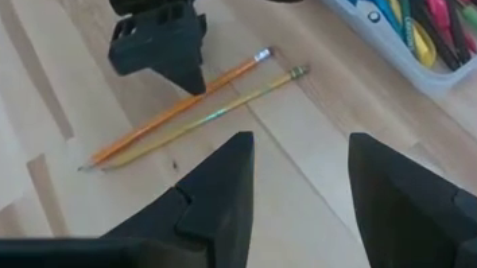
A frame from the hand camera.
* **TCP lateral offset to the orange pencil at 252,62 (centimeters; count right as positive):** -1.8
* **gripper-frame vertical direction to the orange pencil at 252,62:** down
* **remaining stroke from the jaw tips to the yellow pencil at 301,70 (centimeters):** 26.6
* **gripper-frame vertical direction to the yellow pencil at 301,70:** down
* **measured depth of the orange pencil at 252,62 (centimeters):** 39.2
